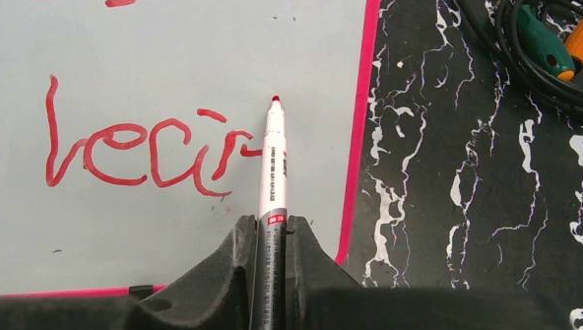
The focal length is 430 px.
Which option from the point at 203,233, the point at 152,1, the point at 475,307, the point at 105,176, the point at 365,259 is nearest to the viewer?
the point at 475,307

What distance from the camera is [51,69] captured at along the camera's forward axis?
18.6cm

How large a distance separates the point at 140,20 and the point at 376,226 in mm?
209

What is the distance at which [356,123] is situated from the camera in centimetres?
21.7

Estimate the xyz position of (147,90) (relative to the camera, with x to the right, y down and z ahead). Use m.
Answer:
(-0.066, -0.034, 0.196)

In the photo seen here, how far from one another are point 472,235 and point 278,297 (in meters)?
0.276

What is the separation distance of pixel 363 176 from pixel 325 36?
0.501 ft

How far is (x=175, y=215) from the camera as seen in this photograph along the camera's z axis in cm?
22.8

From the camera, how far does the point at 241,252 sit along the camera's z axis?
10.6cm

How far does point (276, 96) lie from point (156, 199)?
0.272ft

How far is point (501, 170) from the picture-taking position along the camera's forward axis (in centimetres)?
34.2

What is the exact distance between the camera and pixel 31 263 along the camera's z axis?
0.230 meters

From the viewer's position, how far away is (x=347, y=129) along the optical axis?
0.218 m

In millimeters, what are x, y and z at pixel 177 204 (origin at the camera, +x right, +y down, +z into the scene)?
(-60, 21, 225)

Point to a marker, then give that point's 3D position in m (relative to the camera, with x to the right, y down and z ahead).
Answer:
(271, 166), at (-0.008, 0.001, 0.164)

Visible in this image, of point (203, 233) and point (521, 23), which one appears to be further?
point (521, 23)

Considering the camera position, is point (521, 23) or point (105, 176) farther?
point (521, 23)

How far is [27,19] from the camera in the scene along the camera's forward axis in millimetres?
176
